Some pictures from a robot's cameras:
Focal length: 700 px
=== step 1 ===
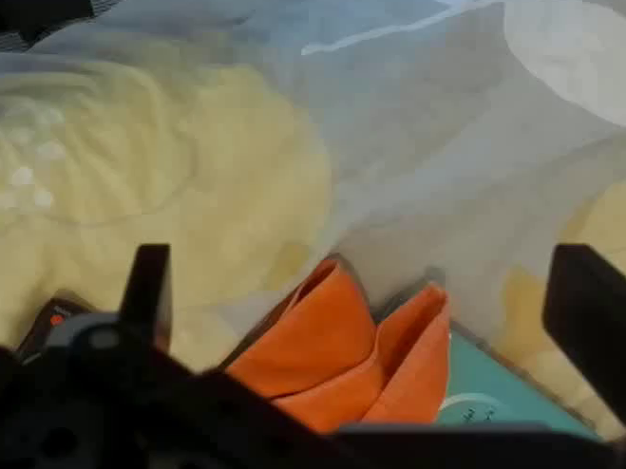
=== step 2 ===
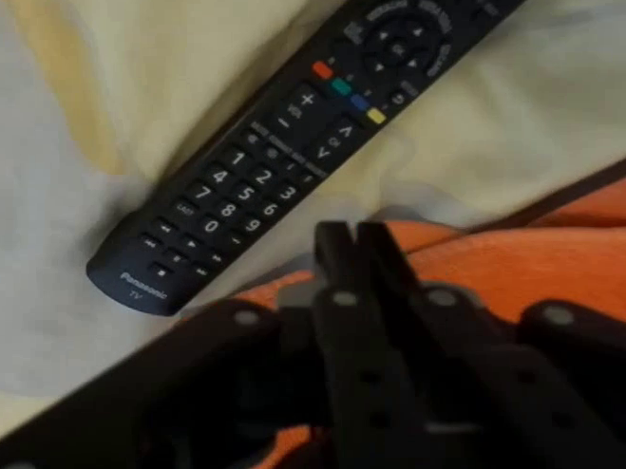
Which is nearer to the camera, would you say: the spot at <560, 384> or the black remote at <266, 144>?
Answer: the spot at <560, 384>
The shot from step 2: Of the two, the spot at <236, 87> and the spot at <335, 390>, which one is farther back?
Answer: the spot at <236, 87>
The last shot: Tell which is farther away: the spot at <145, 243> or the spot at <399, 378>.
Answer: the spot at <145, 243>
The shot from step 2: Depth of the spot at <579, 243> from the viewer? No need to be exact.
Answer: 30 cm
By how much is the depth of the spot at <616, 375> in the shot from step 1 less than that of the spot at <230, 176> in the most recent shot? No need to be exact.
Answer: 14 cm
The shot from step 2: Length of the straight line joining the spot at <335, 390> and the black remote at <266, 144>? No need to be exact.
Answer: 19 cm
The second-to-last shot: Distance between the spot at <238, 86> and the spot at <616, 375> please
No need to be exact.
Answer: 41 cm
